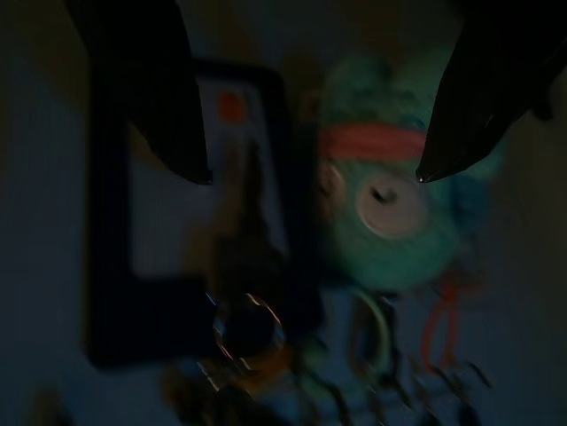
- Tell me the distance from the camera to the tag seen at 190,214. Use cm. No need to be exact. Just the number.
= 12
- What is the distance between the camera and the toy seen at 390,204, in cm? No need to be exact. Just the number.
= 14
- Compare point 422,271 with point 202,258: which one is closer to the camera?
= point 202,258
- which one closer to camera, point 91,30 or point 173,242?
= point 91,30
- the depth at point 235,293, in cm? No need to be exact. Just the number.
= 12
